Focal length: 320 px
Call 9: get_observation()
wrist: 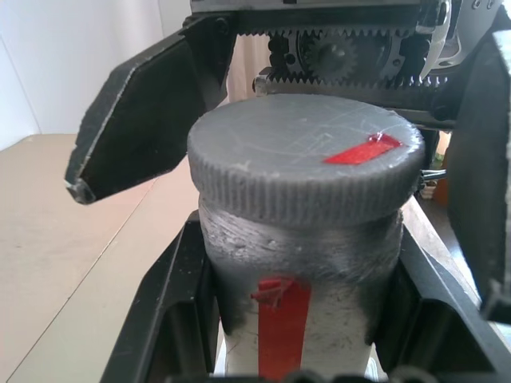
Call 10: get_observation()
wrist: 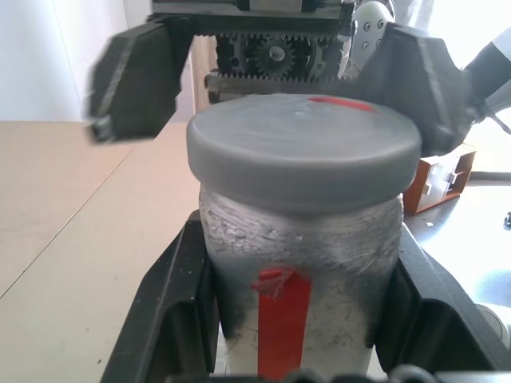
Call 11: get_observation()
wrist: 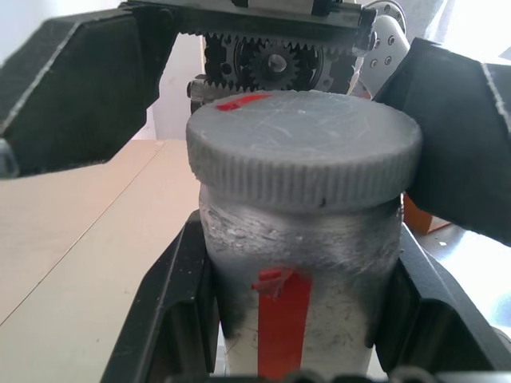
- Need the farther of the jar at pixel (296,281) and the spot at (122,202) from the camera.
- The spot at (122,202).
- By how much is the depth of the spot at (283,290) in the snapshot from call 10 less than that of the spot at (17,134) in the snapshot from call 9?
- 63.2 cm.
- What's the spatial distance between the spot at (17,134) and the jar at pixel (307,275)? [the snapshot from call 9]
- Around 84.4 cm.
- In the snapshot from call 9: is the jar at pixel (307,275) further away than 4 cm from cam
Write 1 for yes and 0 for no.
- 1
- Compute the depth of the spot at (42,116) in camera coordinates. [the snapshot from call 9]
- Around 74.4 cm.
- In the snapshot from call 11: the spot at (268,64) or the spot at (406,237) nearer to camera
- The spot at (406,237).
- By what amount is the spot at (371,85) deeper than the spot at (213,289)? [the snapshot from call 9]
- Around 2.8 cm.
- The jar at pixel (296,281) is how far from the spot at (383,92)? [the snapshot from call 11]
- Around 6.2 cm.
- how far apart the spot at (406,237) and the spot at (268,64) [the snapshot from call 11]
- Around 6.6 cm.
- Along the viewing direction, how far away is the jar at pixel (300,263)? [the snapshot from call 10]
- Around 5.7 cm.
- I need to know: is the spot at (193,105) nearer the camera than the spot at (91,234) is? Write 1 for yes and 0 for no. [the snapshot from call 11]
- 1
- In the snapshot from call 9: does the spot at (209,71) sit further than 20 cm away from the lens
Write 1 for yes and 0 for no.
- 0
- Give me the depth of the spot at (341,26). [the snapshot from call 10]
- Around 10.3 cm.
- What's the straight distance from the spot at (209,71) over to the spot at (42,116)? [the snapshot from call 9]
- Around 82.4 cm.
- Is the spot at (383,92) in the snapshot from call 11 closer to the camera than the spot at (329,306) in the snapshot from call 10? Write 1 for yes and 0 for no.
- 0
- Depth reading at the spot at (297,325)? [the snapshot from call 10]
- Around 6.4 cm.
